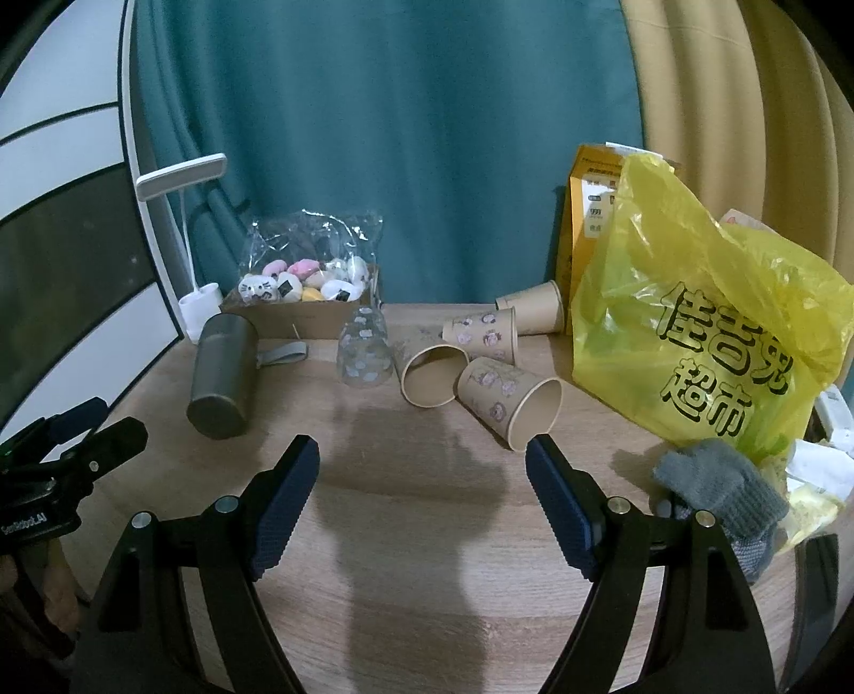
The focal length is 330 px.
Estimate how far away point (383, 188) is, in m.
0.45
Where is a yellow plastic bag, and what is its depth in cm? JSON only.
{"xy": [668, 355], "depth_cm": 25.3}
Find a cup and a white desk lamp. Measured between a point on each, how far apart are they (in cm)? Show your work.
Cup: pixel (517, 403), depth ≈ 25.1 cm
White desk lamp: pixel (200, 305), depth ≈ 50.1 cm
Gap in the image plane ≈ 50.0 cm
Depth gap = 50.1 - 25.1 = 25.0 cm
Total distance = √(gap in the image plane² + depth gap²) = √(50.0² + 25.0²) = 55.9 cm
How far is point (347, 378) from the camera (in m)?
0.39
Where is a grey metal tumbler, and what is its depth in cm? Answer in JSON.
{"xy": [227, 357], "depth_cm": 32.4}
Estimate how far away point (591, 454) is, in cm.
26.5
